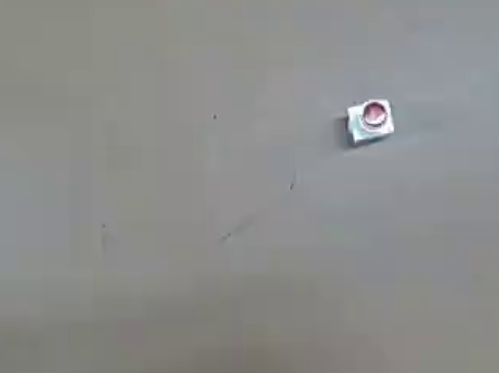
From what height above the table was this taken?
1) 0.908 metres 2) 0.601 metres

2

